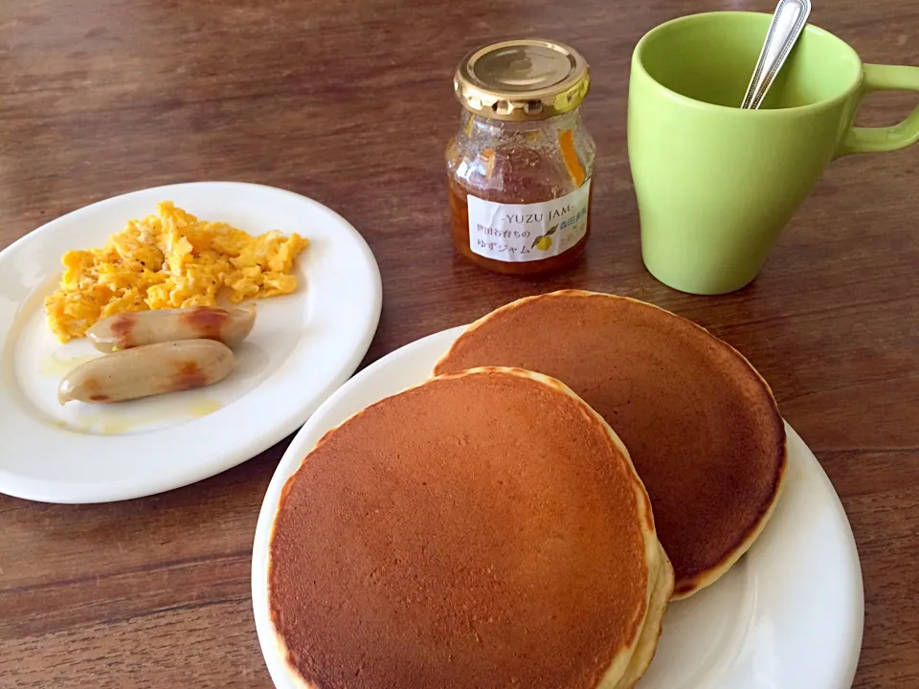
- the pancake at (656, 413) ↔ the glass jam jar at (521, 157) distance: 13.4 cm.
- farther item, the pancake at (656, 413) vs the scrambled egg: The scrambled egg.
- lens-to-gold jar lid distance: 43.9 cm.
